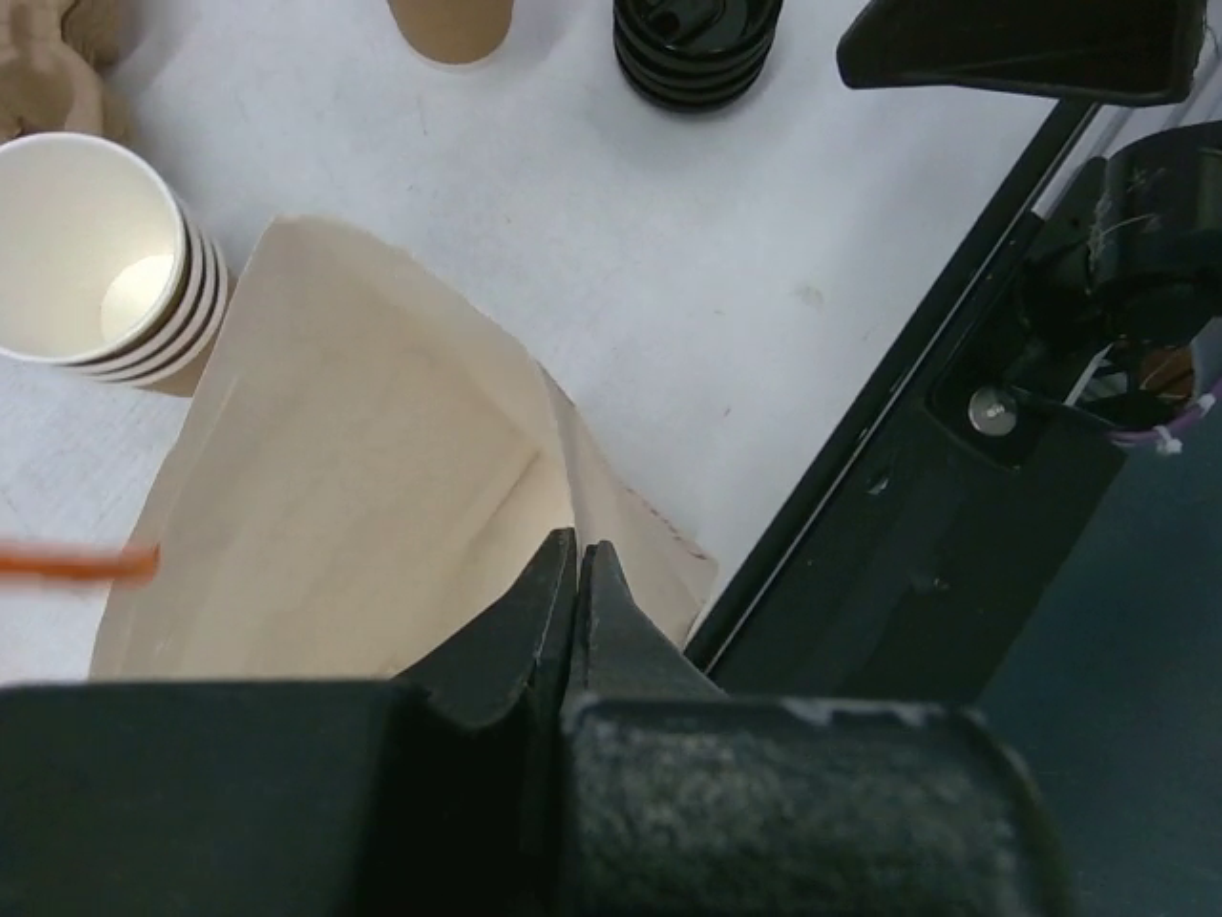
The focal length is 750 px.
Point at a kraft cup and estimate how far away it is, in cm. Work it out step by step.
Location: (96, 234)
Edges: (105, 140), (105, 362)
Apparent span = 362 - 140 = 222 px
Real span ~ 8.4 cm
Depth = focal length * real span / apparent span = 750 * 8.4 / 222 = 28.4 cm
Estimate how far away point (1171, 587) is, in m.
0.442
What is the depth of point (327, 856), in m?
0.029
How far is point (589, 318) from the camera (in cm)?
42.4
